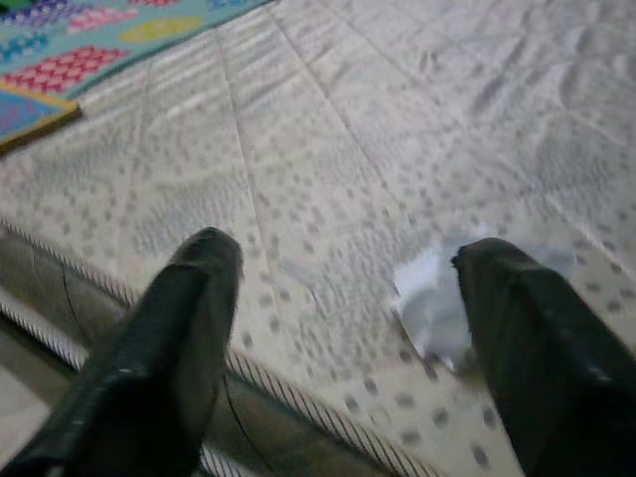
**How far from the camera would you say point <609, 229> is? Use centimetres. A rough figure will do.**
26

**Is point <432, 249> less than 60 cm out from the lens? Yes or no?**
yes

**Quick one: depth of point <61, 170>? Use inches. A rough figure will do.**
15

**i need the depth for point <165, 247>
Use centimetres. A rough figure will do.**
28

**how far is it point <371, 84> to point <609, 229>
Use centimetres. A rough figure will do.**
28

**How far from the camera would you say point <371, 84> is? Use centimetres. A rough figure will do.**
44

